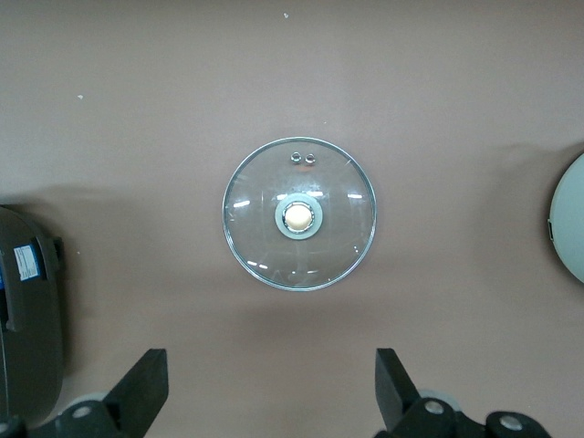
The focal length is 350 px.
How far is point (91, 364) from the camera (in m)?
0.583
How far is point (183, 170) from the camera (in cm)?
55.1
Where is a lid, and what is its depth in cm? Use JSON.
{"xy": [301, 212], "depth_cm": 49.8}
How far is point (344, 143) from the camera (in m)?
0.543
